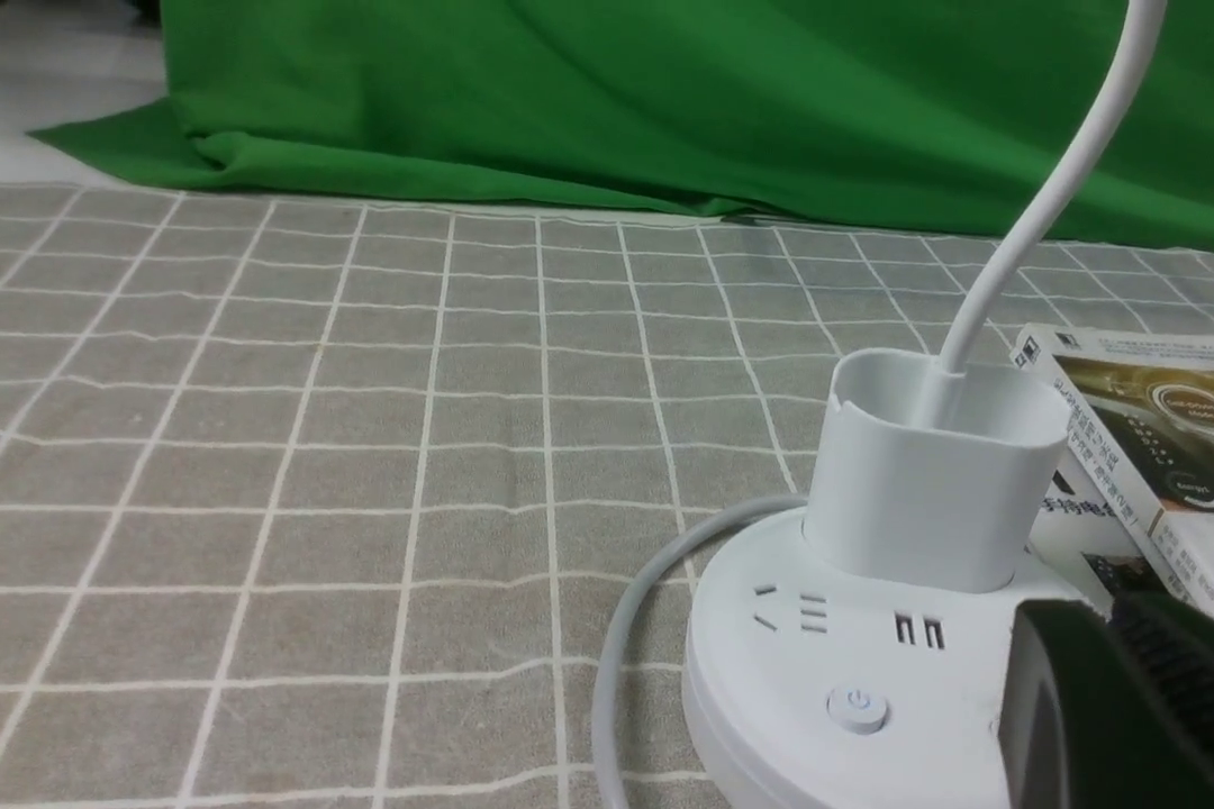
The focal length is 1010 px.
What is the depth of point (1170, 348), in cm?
47.0
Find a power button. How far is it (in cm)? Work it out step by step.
Location: (858, 706)
Edge pixels: (829, 695), (884, 723)
Size in pixels = sqrt((884 - 829)^2 + (723 - 695)^2) = 62 px
True size ≈ 1.6 cm
Depth = focal length * true size / size in pixels = 1010 * 1.6 / 62 = 26.1 cm
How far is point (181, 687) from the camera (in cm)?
29.4
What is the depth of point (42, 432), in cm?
38.5
